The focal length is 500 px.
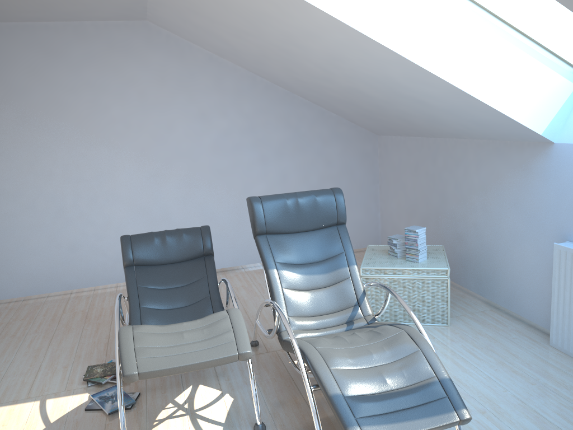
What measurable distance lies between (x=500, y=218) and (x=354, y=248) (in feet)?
8.15

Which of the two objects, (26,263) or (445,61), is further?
(26,263)

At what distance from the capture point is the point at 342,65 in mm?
3956

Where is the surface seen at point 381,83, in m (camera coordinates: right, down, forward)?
(0.76, -1.06, 3.99)

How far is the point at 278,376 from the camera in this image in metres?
3.56

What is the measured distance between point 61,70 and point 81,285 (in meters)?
2.38

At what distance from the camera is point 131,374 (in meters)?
2.33

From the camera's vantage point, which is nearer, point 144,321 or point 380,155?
point 144,321

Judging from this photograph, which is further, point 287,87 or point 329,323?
point 287,87

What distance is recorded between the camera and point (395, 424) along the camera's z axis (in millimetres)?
2354

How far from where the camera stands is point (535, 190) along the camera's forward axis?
3867mm

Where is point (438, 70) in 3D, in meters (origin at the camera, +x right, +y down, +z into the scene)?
(1.01, -0.95, 3.28)

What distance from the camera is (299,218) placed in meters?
3.71

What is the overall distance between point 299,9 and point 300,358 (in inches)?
83.7

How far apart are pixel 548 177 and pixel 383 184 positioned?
276cm

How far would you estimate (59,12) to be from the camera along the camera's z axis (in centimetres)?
477

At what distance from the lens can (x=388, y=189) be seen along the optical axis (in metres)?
6.26

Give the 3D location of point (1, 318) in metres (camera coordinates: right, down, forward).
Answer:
(-2.88, 1.05, 5.02)

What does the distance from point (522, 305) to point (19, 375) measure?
408 centimetres

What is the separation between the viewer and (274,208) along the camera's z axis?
12.0 feet

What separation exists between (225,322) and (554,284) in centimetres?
245

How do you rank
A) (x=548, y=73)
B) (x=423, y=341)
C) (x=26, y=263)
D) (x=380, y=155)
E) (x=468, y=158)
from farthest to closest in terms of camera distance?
1. (x=380, y=155)
2. (x=26, y=263)
3. (x=468, y=158)
4. (x=548, y=73)
5. (x=423, y=341)

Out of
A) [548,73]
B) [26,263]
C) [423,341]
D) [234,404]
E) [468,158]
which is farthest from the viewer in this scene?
[26,263]
